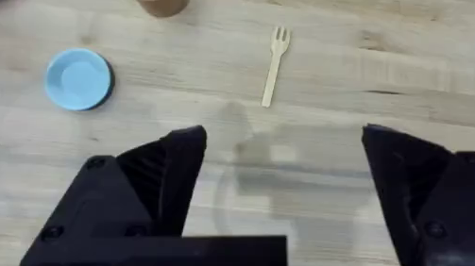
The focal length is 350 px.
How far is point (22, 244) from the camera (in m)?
0.422
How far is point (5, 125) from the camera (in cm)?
43.3
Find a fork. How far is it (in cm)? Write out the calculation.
Location: (280, 36)
Edges: (264, 105), (283, 28)
Size in pixels = sqrt((283 - 264)**2 + (105 - 28)**2) = 79 px
Real size ~ 11.1 cm
Distance from the camera = focal length * real size / size in pixels = 350 * 11.1 / 79 = 49.2 cm
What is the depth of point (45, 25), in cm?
44.9
